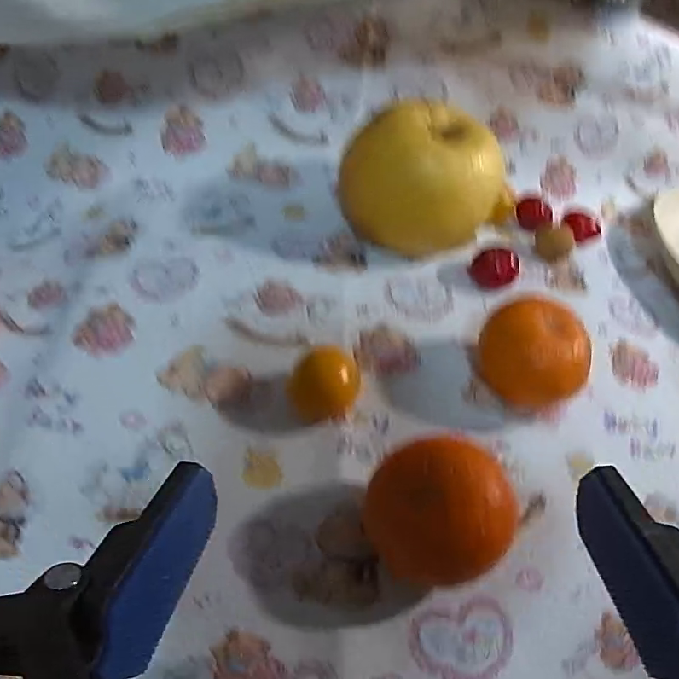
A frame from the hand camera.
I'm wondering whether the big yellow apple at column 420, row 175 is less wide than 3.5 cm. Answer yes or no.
No
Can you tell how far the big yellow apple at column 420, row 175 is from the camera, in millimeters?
243 mm
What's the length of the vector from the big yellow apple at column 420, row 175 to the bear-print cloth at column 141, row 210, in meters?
0.171 m
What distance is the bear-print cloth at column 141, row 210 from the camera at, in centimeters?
28.6 cm
